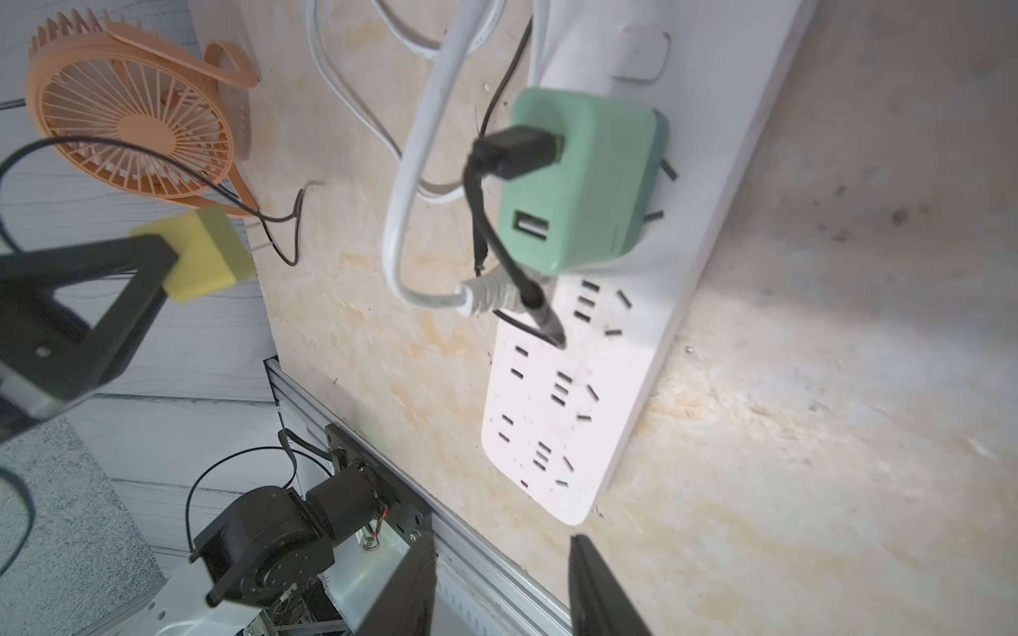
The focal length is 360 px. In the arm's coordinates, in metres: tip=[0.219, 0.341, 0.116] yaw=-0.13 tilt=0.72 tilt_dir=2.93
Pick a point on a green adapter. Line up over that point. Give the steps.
Green adapter: pixel (574, 208)
Where the gripper would land: (622, 406)
Error right in the image ≈ -0.004 m
Error up in the image ≈ 0.074 m
Image right, in the arm's axes = (cos(yaw), sin(yaw)) = (cos(-0.13), sin(-0.13)) = (0.992, -0.130)
Image up, in the arm's axes = (-sin(yaw), cos(yaw)) = (0.130, 0.992)
Move = error right · image right + error up · image up = -0.004 · (0.992, -0.130) + 0.074 · (0.130, 0.992) = (0.006, 0.074) m
New position = tip + move = (0.219, 0.341) + (0.006, 0.074) = (0.225, 0.415) m
Length of the move = √(0.006² + 0.074²) = 0.074 m
Lined up before moving (within 0.02 m)? 0.074 ≥ 0.02, so no
